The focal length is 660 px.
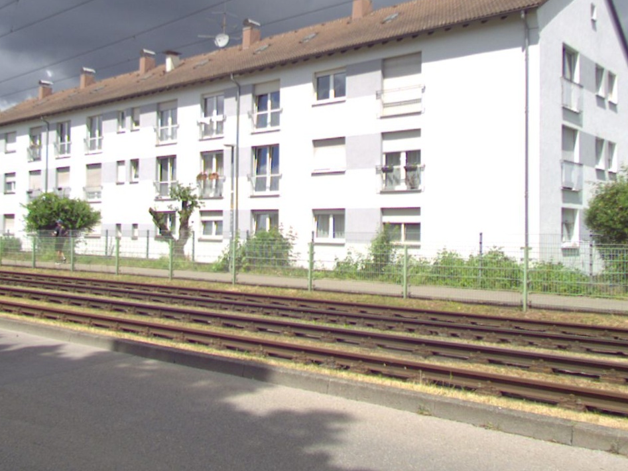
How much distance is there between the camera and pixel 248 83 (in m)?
29.3

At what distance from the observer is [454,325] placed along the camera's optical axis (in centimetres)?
1021

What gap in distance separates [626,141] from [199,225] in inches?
756

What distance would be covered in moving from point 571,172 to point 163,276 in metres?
14.2

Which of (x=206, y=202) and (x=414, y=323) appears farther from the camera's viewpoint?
(x=206, y=202)

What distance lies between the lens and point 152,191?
110 feet

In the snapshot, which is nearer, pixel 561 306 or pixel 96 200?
pixel 561 306

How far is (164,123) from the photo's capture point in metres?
33.7

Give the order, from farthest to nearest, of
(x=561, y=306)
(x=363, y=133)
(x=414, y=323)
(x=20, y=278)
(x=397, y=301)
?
1. (x=363, y=133)
2. (x=20, y=278)
3. (x=397, y=301)
4. (x=561, y=306)
5. (x=414, y=323)

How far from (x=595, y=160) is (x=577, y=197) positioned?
2494mm

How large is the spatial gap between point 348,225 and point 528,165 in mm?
7225

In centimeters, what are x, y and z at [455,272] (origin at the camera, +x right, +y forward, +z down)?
(340, 1647, 87)

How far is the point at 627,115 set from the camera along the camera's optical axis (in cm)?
2906

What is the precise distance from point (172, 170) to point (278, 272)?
15566 mm

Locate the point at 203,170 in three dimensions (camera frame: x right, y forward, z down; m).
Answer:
(-5.40, 31.61, -3.05)

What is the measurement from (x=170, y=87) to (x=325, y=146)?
992 cm

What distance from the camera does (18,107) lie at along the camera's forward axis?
5192 centimetres

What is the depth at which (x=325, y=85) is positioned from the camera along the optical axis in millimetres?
27209

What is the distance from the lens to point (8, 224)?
44.0 meters

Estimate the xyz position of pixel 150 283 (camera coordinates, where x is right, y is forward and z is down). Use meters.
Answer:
(-4.66, 18.63, 1.32)

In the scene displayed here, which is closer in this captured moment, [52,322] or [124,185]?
[52,322]

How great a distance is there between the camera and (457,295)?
45.7 feet

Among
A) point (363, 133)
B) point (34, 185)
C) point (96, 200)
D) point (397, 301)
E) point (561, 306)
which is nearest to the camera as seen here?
point (561, 306)
